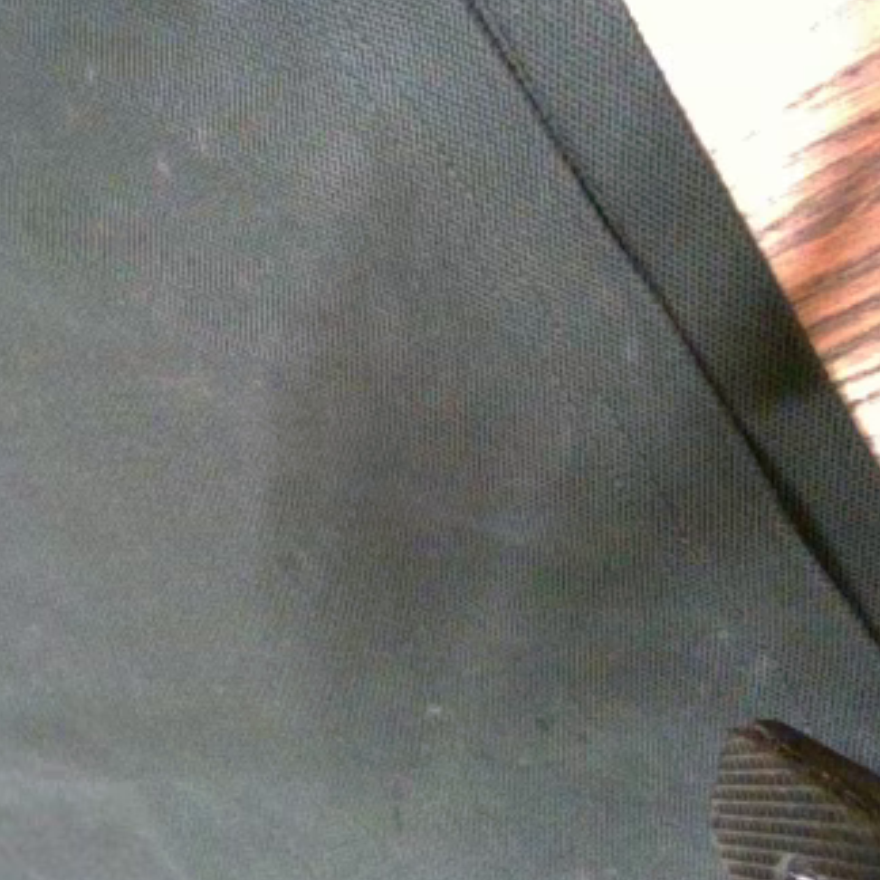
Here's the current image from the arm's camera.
(1) What's the left-right and up-down distance between where the gripper is pointing and the fabric near (142, 381)?
A: 0.033 metres right; 0.013 metres up
B: 0.033 metres left; 0.013 metres up
Solution: B: 0.033 metres left; 0.013 metres up
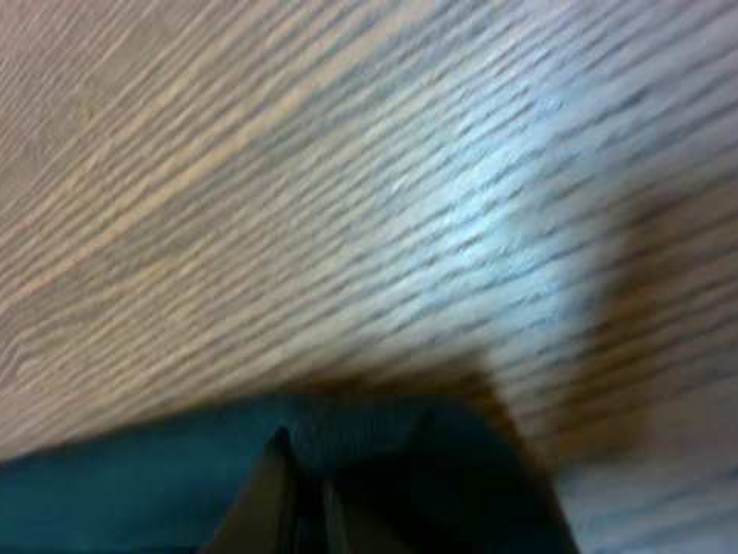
(2) What's the left-right and up-down distance between where the gripper is pointing and the black fabric near (132, 491)?
A: 0.054 metres left; 0.053 metres up
B: 0.054 metres left; 0.053 metres down
C: 0.054 metres right; 0.053 metres down
D: 0.054 metres right; 0.053 metres up
Solution: B: 0.054 metres left; 0.053 metres down
